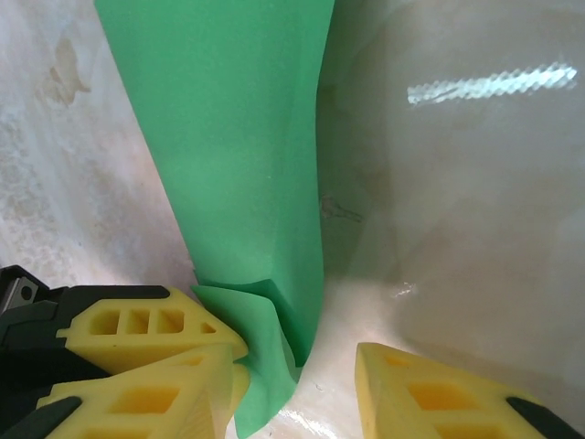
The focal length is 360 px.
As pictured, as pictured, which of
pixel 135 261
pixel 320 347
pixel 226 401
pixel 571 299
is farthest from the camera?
pixel 135 261

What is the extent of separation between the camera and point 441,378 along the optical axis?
7.0 cm

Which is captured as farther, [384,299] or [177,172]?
[177,172]

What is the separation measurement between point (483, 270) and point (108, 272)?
0.749ft

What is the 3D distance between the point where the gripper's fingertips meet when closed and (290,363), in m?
0.035

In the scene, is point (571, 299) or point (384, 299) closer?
point (571, 299)

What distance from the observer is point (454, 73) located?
0.216 feet

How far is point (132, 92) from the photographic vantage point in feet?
0.425

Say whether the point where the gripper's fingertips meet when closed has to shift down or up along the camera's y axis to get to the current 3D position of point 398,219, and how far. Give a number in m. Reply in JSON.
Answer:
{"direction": "up", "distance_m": 0.036}

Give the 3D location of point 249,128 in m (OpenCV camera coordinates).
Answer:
(-0.013, -0.027, 0.103)

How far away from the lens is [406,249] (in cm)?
8.4

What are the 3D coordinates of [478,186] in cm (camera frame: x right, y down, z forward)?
(3.6, -0.7, 6.9)

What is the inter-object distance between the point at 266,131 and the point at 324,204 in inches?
1.02

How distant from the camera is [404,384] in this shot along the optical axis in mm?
68

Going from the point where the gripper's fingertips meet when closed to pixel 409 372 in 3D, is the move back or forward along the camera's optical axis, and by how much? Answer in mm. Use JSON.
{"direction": "back", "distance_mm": 21}

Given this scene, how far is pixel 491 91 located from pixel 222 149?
0.249ft

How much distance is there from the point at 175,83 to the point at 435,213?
8.8cm

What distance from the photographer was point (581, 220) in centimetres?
6.1

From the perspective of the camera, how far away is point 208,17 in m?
0.096

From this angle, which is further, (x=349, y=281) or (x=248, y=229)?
(x=248, y=229)

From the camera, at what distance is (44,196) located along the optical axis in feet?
0.897

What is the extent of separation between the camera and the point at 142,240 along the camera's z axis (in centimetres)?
18.2

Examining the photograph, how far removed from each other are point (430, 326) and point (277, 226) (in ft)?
0.166

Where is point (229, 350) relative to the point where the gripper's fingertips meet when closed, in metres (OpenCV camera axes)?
(-0.016, -0.004, -0.004)

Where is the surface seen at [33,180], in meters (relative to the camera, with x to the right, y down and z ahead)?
(-0.203, -0.033, 0.278)

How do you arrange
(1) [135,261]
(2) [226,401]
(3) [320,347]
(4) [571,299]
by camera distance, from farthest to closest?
(1) [135,261] → (3) [320,347] → (2) [226,401] → (4) [571,299]

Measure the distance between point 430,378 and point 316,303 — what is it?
44mm
